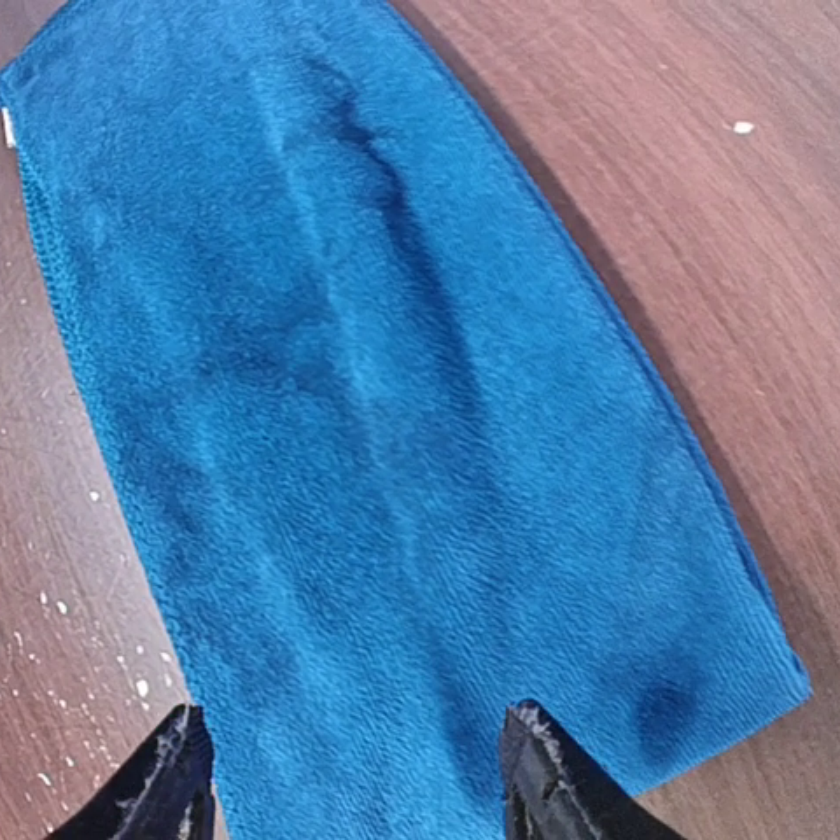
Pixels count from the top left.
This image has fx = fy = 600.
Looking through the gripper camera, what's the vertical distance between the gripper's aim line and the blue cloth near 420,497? 2.0 cm up
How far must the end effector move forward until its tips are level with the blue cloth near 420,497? approx. 4.6 cm
